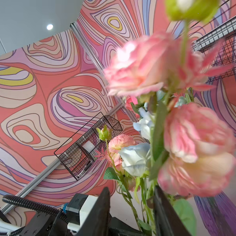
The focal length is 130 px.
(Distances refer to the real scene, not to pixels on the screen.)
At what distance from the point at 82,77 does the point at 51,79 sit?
17.9cm

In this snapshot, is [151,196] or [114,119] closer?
[151,196]

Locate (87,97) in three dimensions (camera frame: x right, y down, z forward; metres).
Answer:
(-0.198, -0.125, 0.900)

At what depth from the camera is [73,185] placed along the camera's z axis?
80.9 cm

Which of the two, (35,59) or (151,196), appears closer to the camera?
(151,196)

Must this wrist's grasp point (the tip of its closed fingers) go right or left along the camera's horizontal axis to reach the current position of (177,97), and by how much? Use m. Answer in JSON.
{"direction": "right", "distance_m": 0.032}

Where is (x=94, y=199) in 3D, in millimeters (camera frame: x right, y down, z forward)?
(-38, 124, 218)

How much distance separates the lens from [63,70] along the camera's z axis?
84.9 centimetres

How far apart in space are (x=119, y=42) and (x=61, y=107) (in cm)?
48.6

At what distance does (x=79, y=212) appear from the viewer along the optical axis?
0.20 metres

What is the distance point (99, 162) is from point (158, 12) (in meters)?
0.82

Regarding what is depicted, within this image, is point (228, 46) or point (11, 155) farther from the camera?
point (11, 155)

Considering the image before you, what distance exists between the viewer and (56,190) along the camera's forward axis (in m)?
0.77

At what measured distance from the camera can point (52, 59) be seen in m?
0.83

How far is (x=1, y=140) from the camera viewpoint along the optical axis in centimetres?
68.5

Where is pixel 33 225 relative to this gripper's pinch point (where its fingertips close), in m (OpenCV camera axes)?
(-0.157, 0.130, 0.156)

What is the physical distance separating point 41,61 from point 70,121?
0.36 meters

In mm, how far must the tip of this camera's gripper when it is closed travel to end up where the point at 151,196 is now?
34

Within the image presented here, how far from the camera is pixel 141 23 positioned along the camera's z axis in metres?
0.59

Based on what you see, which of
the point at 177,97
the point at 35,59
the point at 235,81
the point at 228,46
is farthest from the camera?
the point at 35,59

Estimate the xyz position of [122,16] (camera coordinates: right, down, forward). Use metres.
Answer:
(0.026, -0.456, 0.634)

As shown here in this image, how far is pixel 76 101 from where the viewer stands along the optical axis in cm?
86.5

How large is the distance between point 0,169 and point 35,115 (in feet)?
0.91

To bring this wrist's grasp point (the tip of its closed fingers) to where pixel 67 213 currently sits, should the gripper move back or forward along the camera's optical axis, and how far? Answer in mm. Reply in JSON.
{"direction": "forward", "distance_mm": 114}

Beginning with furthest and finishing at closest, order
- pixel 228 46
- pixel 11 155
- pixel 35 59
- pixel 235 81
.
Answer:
pixel 35 59
pixel 11 155
pixel 235 81
pixel 228 46

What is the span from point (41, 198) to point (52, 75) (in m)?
0.64

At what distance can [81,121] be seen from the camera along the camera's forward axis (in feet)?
2.84
